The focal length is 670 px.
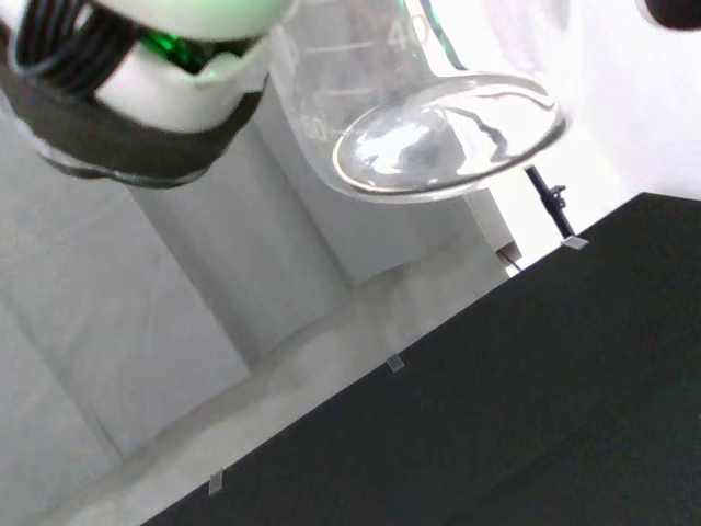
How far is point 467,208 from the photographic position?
120.1cm

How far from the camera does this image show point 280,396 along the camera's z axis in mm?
1183

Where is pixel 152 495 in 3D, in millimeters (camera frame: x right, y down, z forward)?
(-345, 399, 1159)

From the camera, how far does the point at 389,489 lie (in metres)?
0.638

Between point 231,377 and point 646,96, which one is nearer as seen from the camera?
point 646,96

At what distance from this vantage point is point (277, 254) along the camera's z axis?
1.120 meters

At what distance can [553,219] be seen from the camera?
3.891ft

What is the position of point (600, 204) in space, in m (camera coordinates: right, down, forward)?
(0.383, -0.093, 1.044)

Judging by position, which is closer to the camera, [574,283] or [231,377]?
[574,283]

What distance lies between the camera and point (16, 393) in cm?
105.0

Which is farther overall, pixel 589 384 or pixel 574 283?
pixel 574 283

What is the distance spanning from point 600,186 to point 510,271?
1.077 feet

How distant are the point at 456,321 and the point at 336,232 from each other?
0.348 m

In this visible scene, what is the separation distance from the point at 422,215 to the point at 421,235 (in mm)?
35

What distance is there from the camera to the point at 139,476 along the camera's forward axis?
1.145m

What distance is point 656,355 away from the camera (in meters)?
0.601

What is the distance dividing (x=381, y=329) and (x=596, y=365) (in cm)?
60.4

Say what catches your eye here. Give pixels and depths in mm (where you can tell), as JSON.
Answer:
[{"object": "clear glass beaker", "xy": [438, 121]}, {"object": "black cloth", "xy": [526, 416], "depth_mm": 621}]
